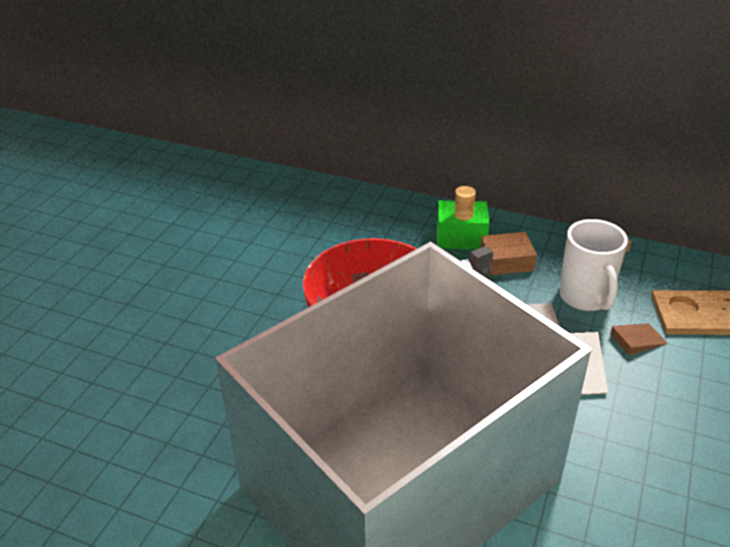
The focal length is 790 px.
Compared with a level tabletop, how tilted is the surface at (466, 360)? 90 degrees.
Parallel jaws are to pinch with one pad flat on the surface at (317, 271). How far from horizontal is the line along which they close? 8 degrees.
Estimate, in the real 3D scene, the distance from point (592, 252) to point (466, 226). 21.8 cm.
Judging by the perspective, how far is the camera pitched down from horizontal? 39 degrees.
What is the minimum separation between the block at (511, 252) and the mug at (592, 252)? 4.6 cm.
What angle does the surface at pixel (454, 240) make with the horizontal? 90 degrees.
